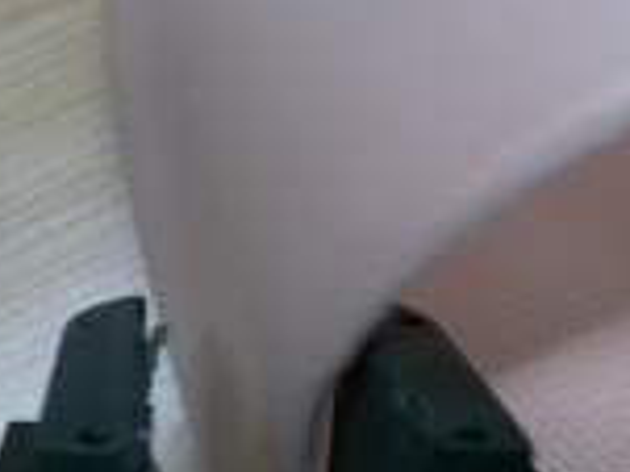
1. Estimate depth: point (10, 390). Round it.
14 cm
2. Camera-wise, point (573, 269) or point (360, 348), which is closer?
point (360, 348)
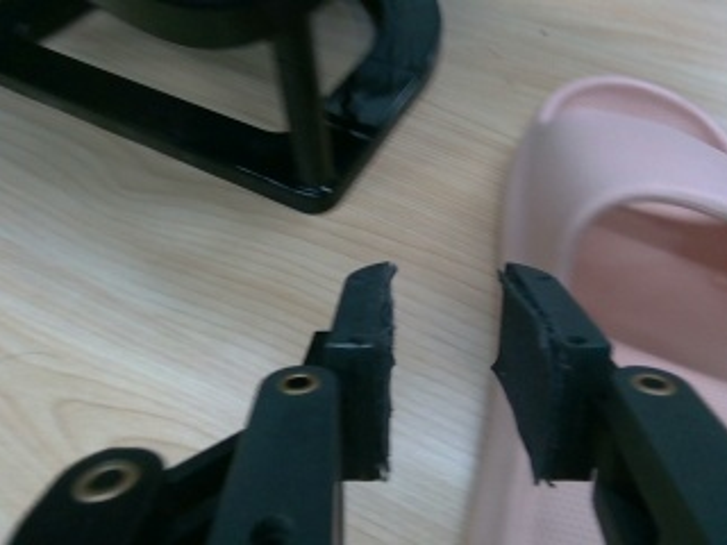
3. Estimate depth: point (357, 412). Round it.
8 cm
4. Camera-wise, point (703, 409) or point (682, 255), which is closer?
point (703, 409)
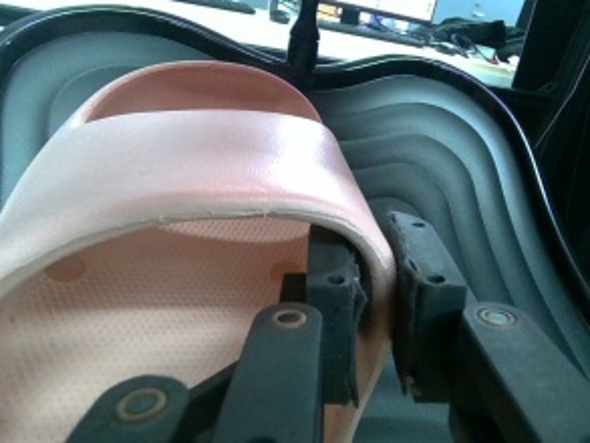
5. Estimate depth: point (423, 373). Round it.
8 cm
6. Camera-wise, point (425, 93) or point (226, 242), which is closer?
point (226, 242)
